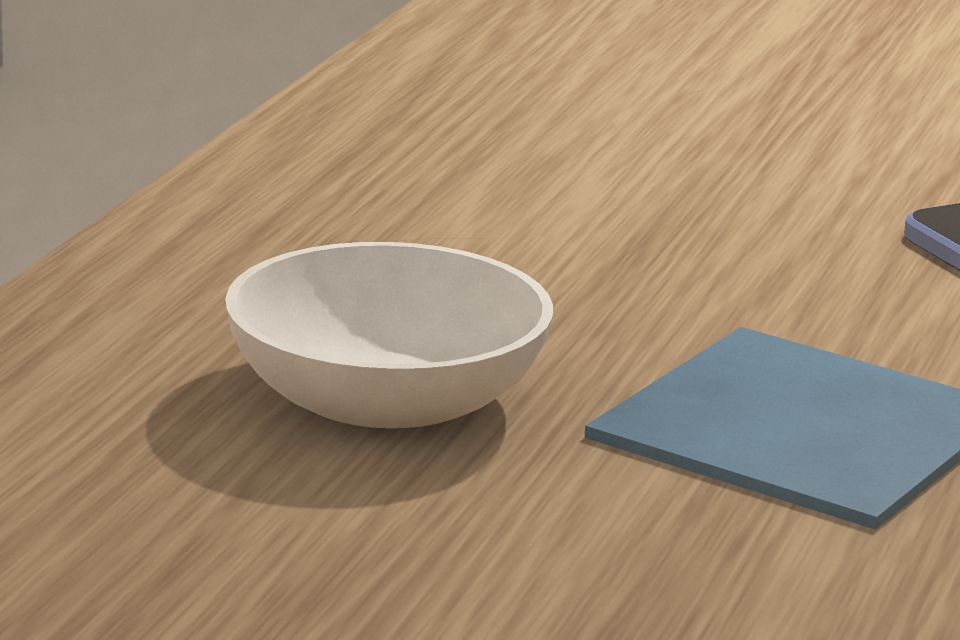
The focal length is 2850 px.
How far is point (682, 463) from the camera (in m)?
0.77
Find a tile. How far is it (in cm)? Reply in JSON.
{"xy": [794, 426], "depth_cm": 78.7}
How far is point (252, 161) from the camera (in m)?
0.98
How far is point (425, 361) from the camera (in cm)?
81.7
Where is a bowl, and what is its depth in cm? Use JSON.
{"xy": [388, 326], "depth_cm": 82.8}
